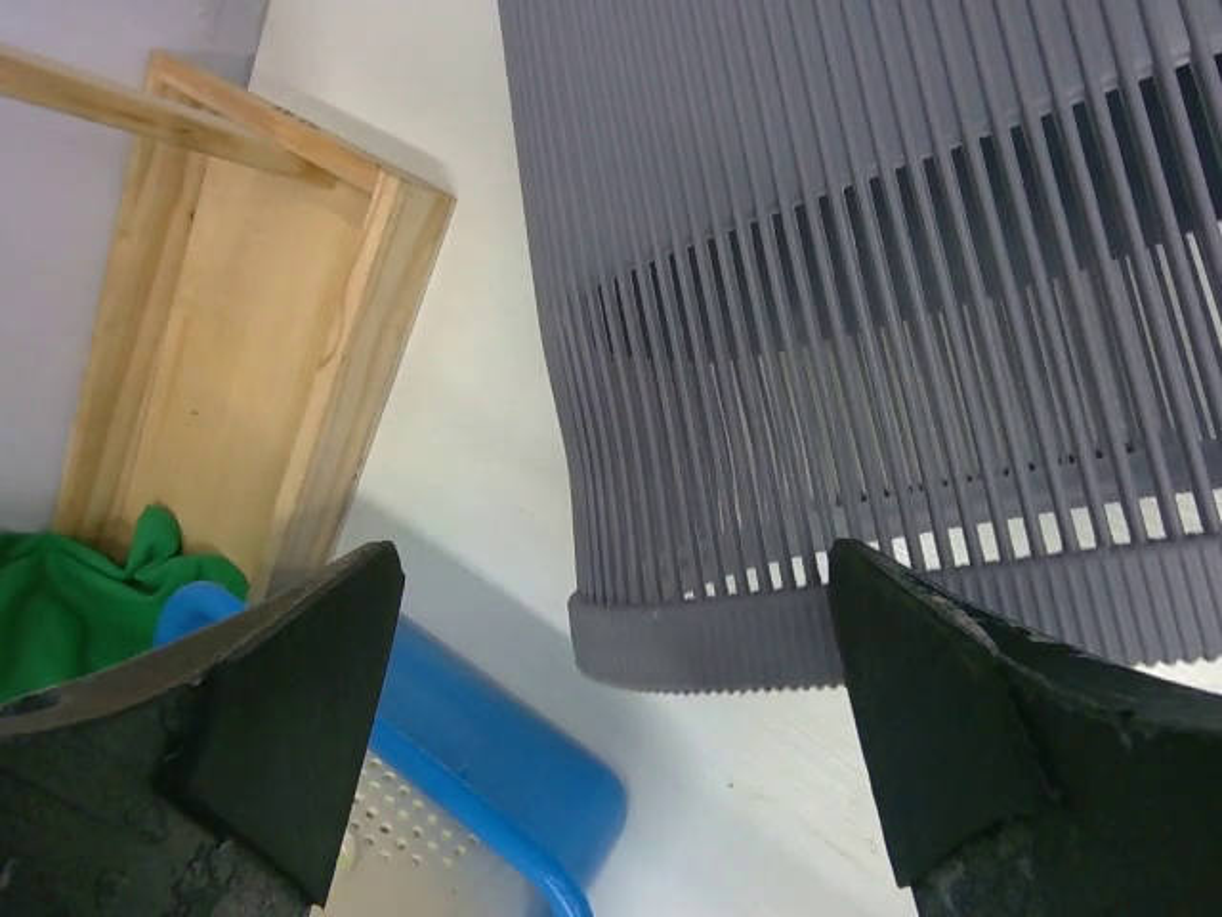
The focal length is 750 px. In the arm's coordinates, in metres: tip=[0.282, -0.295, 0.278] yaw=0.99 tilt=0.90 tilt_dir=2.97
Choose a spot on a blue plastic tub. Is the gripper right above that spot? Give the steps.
Blue plastic tub: at (541, 801)
Where the gripper would land: (844, 455)
Gap right in the picture ≈ -0.135 m
Gap up in the picture ≈ -0.177 m
Picture right, in the arm's axes = (cos(yaw), sin(yaw)) = (cos(0.99), sin(0.99)) = (0.549, 0.836)
Picture up, in the arm's axes = (-sin(yaw), cos(yaw)) = (-0.836, 0.549)
Move = gap right · picture right + gap up · picture up = -0.135 · (0.549, 0.836) + (-0.177) · (-0.836, 0.549) = (0.074, -0.210) m
Target = tip + move = (0.282, -0.295) + (0.074, -0.210) = (0.356, -0.505) m
Length of the move = √(0.074² + (-0.210)²) = 0.223 m
Lined up (within 0.02 m)? 0.223 ≥ 0.02, so no
